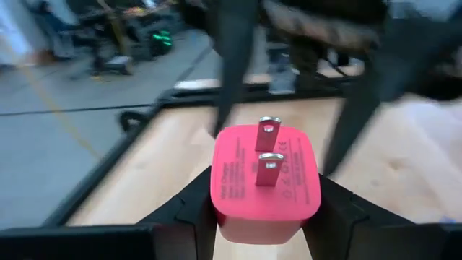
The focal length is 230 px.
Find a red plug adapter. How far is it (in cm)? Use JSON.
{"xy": [265, 188], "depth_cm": 7.2}
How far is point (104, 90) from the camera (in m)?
3.407
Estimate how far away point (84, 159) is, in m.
1.985
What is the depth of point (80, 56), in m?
4.459
